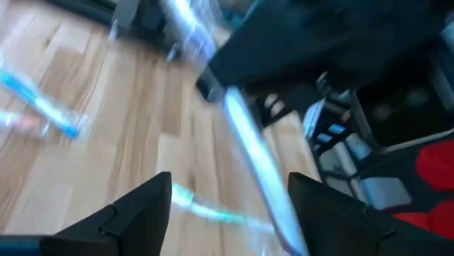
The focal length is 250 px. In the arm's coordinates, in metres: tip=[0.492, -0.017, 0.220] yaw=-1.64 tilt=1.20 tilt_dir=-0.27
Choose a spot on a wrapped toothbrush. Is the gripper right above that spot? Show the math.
Wrapped toothbrush: at (250, 149)
Going straight down, the gripper lands at: (228, 187)
Error right in the picture ≈ 0.001 m
Error up in the picture ≈ 0.008 m
Picture right, in the arm's axes = (cos(yaw), sin(yaw)) = (cos(-1.64), sin(-1.64)) = (-0.069, -0.998)
Picture up, in the arm's axes = (-sin(yaw), cos(yaw)) = (0.998, -0.069)
Move = error right × picture right + error up × picture up = 0.001 × (-0.069, -0.998) + 0.008 × (0.998, -0.069) = (0.008, -0.002) m
Target = tip + move = (0.492, -0.017) + (0.008, -0.002) = (0.500, -0.019) m
Distance to move = √(0.008² + (-0.002)²) = 0.008 m
Lined up (within 0.02 m)? 0.008 < 0.02, so yes
